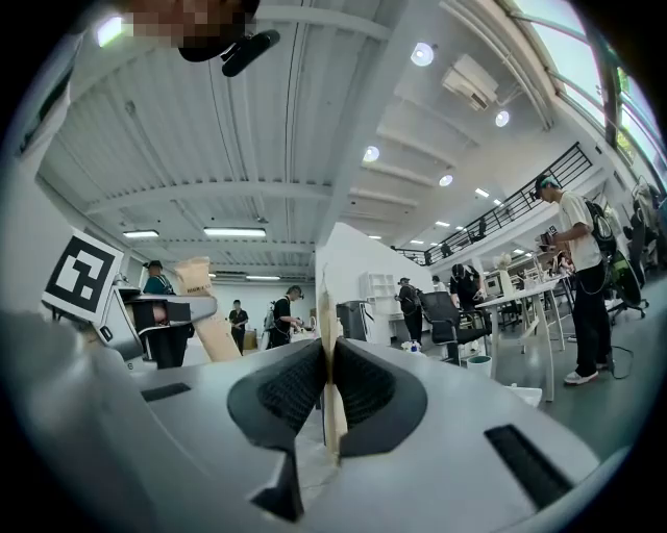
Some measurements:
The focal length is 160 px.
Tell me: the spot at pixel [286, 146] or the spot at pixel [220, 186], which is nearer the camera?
the spot at pixel [286, 146]
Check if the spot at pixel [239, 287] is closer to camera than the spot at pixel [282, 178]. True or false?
false
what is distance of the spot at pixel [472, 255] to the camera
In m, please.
~4.98m
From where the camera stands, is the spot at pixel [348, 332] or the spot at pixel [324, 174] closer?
the spot at pixel [324, 174]
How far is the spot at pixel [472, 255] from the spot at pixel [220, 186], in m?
~7.72m
